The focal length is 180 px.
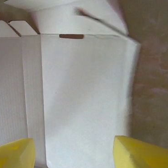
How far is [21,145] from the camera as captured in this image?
80 millimetres

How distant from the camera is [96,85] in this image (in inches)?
8.47

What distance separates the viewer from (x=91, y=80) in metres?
0.214

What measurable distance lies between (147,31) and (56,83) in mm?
121

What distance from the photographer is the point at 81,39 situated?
202 mm

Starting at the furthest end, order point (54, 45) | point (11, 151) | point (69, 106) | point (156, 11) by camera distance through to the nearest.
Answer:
point (69, 106)
point (54, 45)
point (156, 11)
point (11, 151)

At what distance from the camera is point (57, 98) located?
22.9cm

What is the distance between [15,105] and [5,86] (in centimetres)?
3.1

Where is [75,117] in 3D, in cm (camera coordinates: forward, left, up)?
(23.3, 1.1, -4.3)

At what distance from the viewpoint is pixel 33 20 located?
20.5cm

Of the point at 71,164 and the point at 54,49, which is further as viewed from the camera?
the point at 71,164

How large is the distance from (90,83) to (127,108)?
5.4 cm

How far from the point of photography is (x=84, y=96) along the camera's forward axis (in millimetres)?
222

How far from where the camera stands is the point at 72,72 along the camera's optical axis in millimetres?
216

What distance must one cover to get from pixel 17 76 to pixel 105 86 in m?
0.116

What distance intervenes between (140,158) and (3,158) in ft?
0.179

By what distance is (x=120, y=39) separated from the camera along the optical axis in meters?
0.195

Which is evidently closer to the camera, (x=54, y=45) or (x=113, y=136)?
(x=54, y=45)

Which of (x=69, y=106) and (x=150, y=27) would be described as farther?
(x=69, y=106)

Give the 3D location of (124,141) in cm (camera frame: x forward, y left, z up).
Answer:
(8.5, -1.9, -2.7)

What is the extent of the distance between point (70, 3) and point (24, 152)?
168 millimetres

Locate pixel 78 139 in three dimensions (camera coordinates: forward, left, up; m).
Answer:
(0.242, 0.008, -0.075)

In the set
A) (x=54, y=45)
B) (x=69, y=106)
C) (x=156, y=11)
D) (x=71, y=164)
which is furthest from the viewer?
(x=71, y=164)
